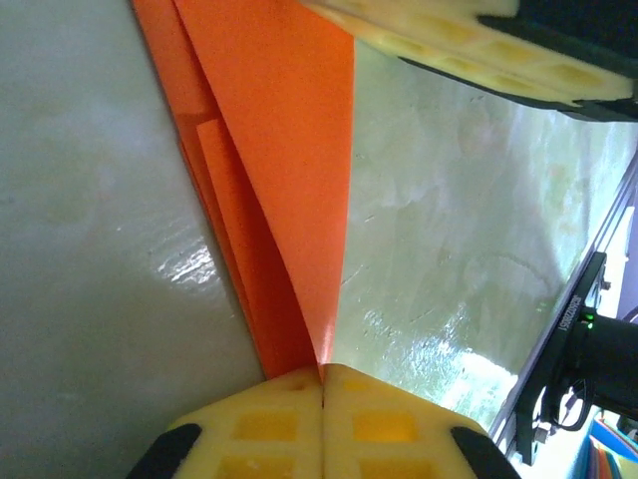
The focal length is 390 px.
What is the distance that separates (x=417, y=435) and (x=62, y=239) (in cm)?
6.2

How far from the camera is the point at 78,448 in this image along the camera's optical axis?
5.9 centimetres

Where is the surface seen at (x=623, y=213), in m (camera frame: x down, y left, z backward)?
(-0.031, -0.363, -0.463)

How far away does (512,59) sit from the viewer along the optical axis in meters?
0.060

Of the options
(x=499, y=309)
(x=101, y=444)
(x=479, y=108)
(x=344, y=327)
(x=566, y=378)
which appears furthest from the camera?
(x=566, y=378)

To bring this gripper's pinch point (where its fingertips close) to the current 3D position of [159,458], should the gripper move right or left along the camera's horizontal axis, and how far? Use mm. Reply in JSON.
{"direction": "left", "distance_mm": 24}

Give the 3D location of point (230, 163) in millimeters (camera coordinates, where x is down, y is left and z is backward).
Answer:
(-13, 15, -68)

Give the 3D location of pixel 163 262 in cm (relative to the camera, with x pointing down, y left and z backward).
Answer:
(0.4, 2.5, -6.3)

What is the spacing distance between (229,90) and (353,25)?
2.7cm

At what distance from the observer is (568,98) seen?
0.073m

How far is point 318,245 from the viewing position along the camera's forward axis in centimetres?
8.5

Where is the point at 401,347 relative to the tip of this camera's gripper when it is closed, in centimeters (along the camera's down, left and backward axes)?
(0.5, -2.5, -3.1)

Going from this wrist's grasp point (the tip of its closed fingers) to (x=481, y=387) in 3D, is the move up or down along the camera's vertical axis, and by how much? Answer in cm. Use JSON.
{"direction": "down", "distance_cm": 4.5}

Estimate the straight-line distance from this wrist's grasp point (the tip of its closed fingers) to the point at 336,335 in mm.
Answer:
8

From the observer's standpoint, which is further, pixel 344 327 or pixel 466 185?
pixel 466 185

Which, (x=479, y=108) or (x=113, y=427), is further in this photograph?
(x=479, y=108)

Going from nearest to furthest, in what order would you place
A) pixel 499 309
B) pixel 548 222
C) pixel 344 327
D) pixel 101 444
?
1. pixel 101 444
2. pixel 344 327
3. pixel 499 309
4. pixel 548 222

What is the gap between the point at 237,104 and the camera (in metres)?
0.066

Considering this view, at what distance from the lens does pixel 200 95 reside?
6.2cm

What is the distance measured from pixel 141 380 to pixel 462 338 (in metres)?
0.134

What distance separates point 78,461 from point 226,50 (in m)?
0.068

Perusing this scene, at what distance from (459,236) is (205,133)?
0.348 ft

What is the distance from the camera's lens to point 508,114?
15.5 centimetres

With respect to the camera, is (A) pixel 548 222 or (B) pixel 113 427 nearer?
(B) pixel 113 427

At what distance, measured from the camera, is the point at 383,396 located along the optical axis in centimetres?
7.4

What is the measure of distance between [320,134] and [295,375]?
0.051 metres

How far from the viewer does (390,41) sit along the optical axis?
0.252 ft
